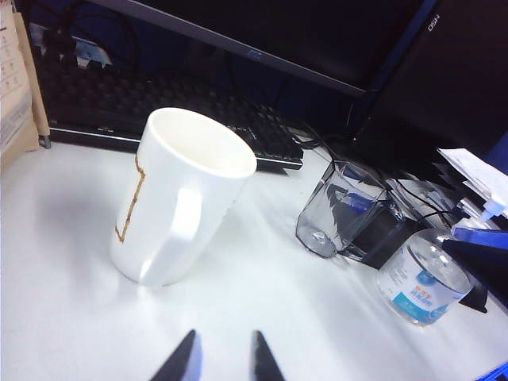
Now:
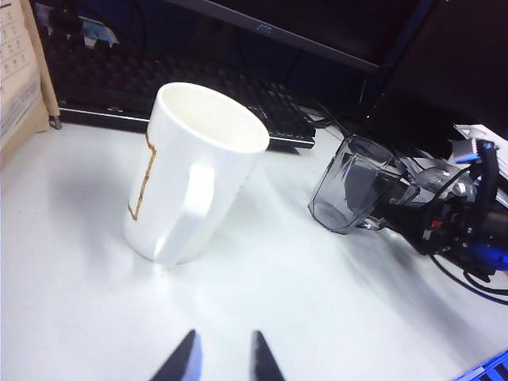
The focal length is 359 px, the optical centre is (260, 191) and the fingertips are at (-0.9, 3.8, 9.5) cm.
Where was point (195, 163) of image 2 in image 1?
[183, 187]
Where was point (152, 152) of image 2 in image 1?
[141, 175]
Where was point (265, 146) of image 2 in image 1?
[252, 171]
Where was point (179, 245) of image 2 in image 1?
[165, 269]
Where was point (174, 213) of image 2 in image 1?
[161, 237]
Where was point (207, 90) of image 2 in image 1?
[197, 115]
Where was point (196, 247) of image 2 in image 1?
[182, 269]
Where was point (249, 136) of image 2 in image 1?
[237, 161]
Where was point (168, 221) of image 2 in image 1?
[155, 244]
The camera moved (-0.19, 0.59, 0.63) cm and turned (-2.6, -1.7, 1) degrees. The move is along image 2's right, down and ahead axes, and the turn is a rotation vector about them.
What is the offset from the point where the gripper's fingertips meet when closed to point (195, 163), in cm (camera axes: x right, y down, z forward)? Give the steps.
Match in image 1: (183, 187)
Lens distortion: small
Without the rotation = (183, 187) rotated by (2.6, 1.7, -1) degrees = (194, 172)
Shift in y = 172 − 163 = 9 px, too small to triangulate
Depth ≈ 22.7 cm
Right of the camera = (x − centre x) × depth ÷ focal length = (195 − 260) × 22.7 ÷ 359 = -4.1 cm
Down from the camera = (y − centre y) × depth ÷ focal length = (163 − 191) × 22.7 ÷ 359 = -1.8 cm
Offset = (right, down, depth) − fingertips = (-4.1, -1.8, 22.7) − (-0.9, 3.8, 9.5) = (-3.2, -5.6, 13.2) cm
Is that point where the fingertips would close? no
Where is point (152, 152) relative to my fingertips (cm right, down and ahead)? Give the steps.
Match in image 1: (141, 175)
Lens distortion: small
Without the rotation = (141, 175) rotated by (2.6, 1.7, -1) degrees = (152, 161)
Shift in y = 161 − 152 = 9 px, too small to triangulate
Depth ≈ 23.9 cm
Right of the camera = (x − centre x) × depth ÷ focal length = (152 − 260) × 23.9 ÷ 359 = -7.2 cm
Down from the camera = (y − centre y) × depth ÷ focal length = (152 − 191) × 23.9 ÷ 359 = -2.6 cm
Offset = (right, down, depth) − fingertips = (-7.2, -2.6, 23.9) − (-0.9, 3.8, 9.5) = (-6.3, -6.4, 14.4) cm
Is that point where the fingertips would close? no
